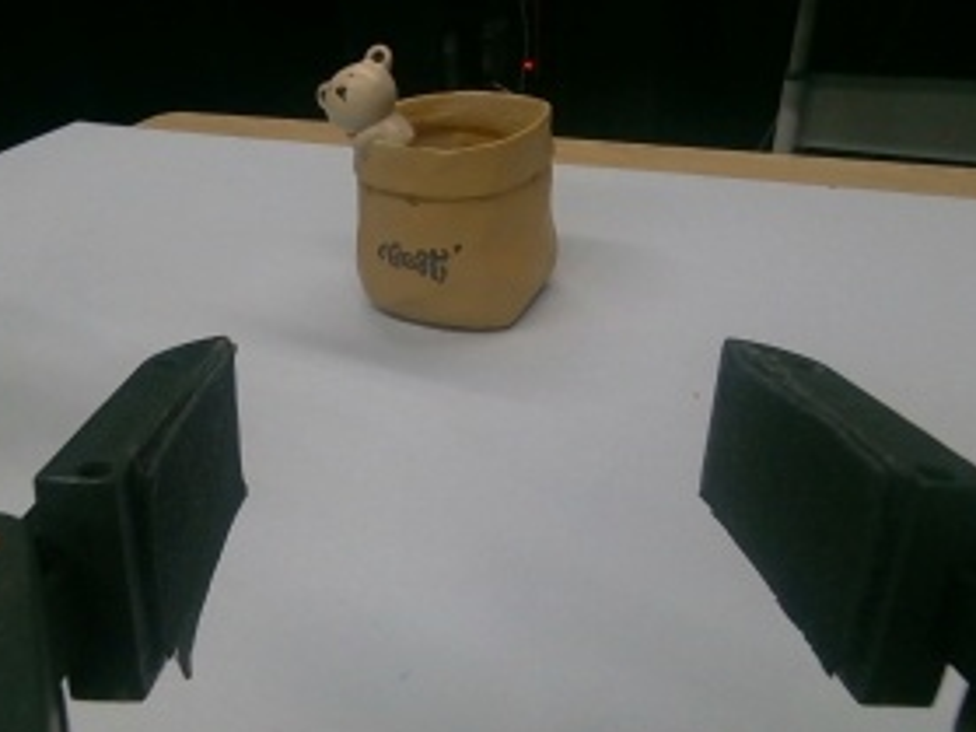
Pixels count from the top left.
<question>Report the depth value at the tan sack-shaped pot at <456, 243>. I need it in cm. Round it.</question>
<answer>Approximately 28 cm.</answer>
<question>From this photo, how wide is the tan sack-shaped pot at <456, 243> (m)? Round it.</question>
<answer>Somewhere near 0.07 m.</answer>
